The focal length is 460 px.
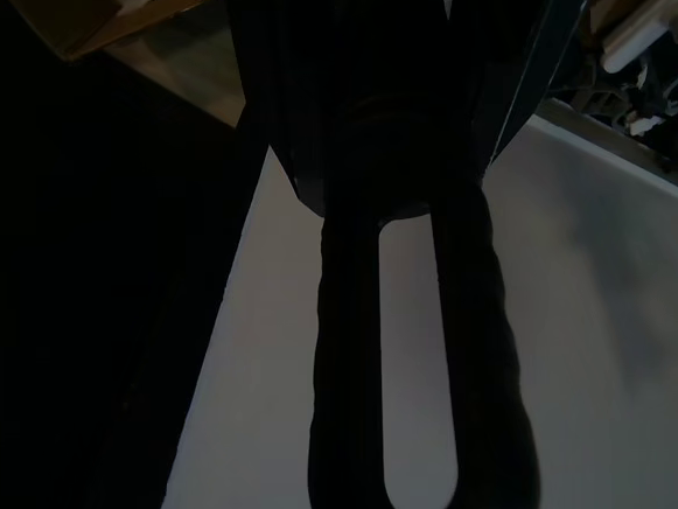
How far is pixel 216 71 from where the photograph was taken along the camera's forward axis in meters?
0.672

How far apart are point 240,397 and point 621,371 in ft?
1.250

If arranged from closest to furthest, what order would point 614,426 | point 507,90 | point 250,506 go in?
1. point 507,90
2. point 250,506
3. point 614,426

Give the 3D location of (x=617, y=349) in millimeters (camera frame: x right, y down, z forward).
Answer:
(287, 98, 472)

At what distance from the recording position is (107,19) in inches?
23.29

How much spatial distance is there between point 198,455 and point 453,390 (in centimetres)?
25.3

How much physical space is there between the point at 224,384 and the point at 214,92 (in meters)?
0.523

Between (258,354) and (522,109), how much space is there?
27.3 centimetres

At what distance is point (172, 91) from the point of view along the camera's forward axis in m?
0.685

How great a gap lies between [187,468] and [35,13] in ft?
1.755

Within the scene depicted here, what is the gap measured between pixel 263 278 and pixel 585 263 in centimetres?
38.0

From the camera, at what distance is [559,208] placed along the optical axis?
0.557m

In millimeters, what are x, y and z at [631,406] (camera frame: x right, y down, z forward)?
(281, 146, 438)

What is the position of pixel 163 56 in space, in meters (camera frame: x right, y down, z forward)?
(-0.251, -0.283, 0.659)

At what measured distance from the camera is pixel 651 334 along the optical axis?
50.5 cm

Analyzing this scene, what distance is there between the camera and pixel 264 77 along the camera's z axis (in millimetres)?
67

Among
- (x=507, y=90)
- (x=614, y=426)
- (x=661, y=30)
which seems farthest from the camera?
(x=661, y=30)

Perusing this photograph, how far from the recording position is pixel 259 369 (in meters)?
0.312

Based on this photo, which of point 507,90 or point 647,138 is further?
point 647,138

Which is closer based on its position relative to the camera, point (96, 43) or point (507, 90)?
point (507, 90)

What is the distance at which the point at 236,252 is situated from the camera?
347 millimetres

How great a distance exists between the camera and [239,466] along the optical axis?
0.905ft
